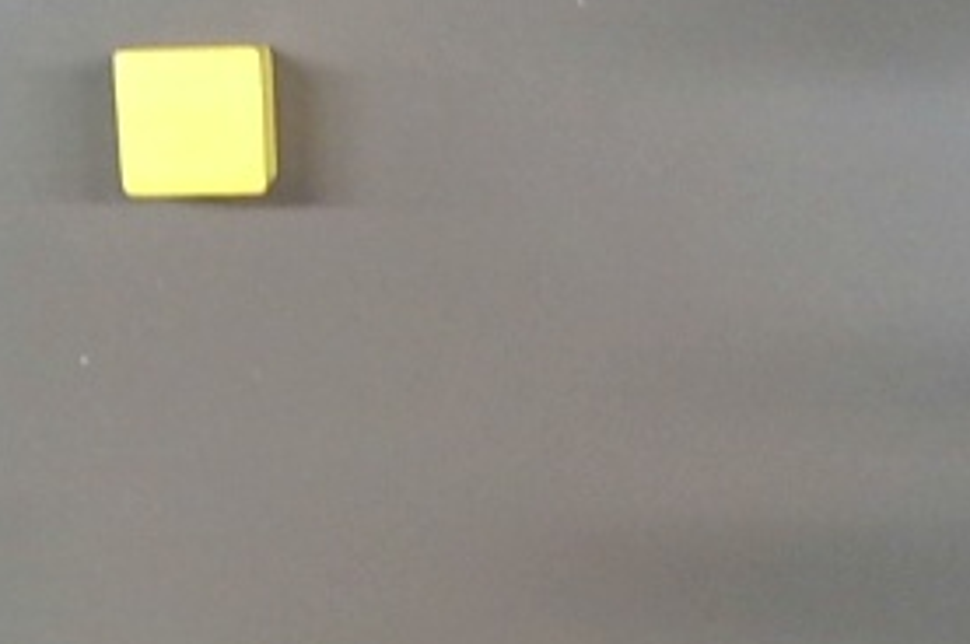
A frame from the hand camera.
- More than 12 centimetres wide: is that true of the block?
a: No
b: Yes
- a: No
